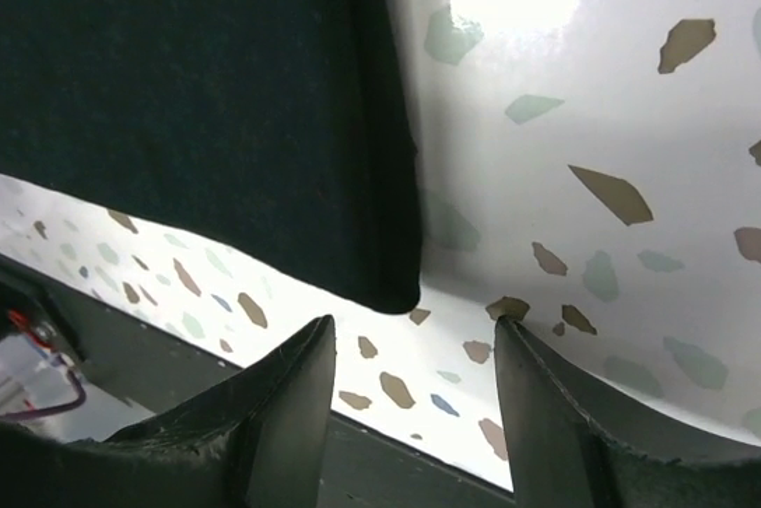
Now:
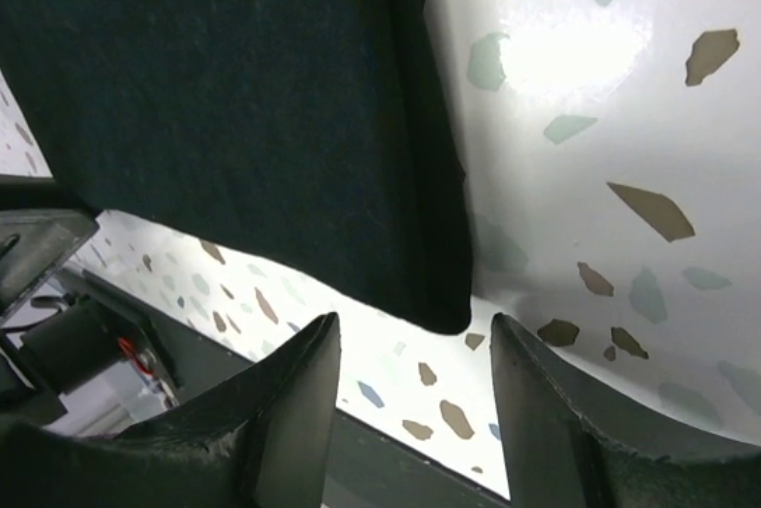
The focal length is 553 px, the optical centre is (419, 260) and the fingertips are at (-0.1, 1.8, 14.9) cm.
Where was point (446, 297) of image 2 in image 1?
[395, 277]
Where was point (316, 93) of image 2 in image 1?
[256, 58]
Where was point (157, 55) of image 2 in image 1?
out of view
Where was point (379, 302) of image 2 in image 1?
[325, 284]
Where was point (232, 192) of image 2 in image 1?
[149, 159]
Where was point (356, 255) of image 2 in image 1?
[300, 235]
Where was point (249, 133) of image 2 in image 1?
[169, 95]
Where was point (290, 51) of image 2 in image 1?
[223, 8]
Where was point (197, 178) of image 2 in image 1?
[106, 144]
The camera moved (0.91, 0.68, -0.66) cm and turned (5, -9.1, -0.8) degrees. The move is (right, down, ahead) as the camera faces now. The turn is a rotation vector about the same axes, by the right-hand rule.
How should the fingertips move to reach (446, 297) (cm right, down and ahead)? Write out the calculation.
In image 1: (395, 277)
Lens distortion: small
Without the rotation = (395, 277) rotated by (-5, 9.1, 0.8) degrees = (483, 326)
Disparity in x = 483 - 446 = 37 px
Pixels from centre = 483 - 419 = 64 px
Depth = (focal length * move right - pixels from centre * move ahead) / disparity = (553 * 0.91 - 64 * (-0.66)) / 37 = (503.23 - (-42.24)) / 37 = 545.47 / 37 = 14.7 cm
Right of the camera = (x - centre x) * depth / focal length = (446 - 419) * 14.7 / 553 = 0.7 cm
Down from the camera = (y - centre y) * depth / focal length = (297 - 260) * 14.7 / 553 = 1.0 cm
Offset = (right, down, depth) - fingertips = (0.7, 1.0, 14.7) - (-0.1, 1.8, 14.9) = (0.8, -0.8, -0.2) cm
Would closing now pinch that exact spot? yes
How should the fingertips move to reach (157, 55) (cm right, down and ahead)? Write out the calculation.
In image 1: out of view, so can't triangulate
Depth by eye ~ 17.8 cm
Right of the camera ~ -8.6 cm
Down from the camera ~ -6.7 cm
Offset = (right, down, depth) - fingertips = (-8.6, -6.7, 17.8) - (-0.1, 1.8, 14.9) = (-8.5, -8.5, 2.9) cm
Would closing now pinch that exact spot? no
